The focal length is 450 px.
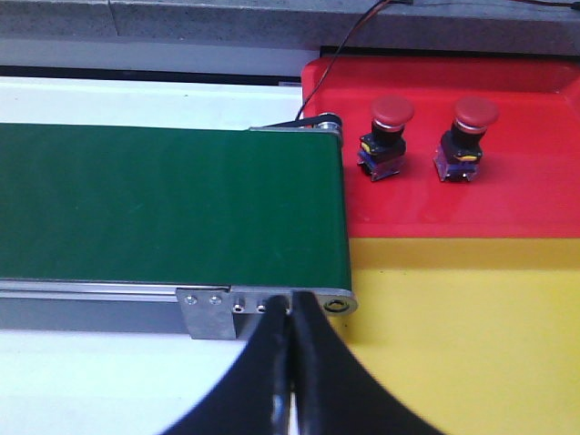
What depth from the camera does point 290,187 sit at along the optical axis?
334mm

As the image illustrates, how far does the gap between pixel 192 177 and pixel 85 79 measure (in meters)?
0.286

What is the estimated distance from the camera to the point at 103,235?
0.302m

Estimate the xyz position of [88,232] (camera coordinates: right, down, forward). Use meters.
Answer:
(-0.135, 0.010, 0.303)

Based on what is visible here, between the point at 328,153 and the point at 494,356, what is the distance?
0.192m

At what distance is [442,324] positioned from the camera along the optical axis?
339 millimetres

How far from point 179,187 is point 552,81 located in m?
0.442

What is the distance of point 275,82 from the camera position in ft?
1.761

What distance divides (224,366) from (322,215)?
0.418 ft

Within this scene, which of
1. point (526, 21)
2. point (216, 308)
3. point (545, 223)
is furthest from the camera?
point (526, 21)

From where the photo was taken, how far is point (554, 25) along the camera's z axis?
0.457 meters

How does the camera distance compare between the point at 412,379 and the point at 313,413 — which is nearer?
the point at 313,413

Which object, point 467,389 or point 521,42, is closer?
point 467,389

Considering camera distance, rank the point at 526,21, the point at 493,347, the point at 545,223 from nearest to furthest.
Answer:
the point at 493,347 → the point at 545,223 → the point at 526,21

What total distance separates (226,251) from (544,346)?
239 millimetres

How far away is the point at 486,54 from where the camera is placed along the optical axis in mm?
504

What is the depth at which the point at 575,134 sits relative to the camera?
482 mm

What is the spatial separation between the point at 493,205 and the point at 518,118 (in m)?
0.145

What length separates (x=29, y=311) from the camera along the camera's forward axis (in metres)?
0.340

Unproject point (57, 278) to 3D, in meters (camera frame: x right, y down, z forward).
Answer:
(-0.144, 0.038, 0.280)

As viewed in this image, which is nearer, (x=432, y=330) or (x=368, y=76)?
(x=432, y=330)

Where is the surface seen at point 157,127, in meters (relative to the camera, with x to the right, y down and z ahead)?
(-0.110, -0.074, 0.369)

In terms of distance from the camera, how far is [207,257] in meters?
0.293
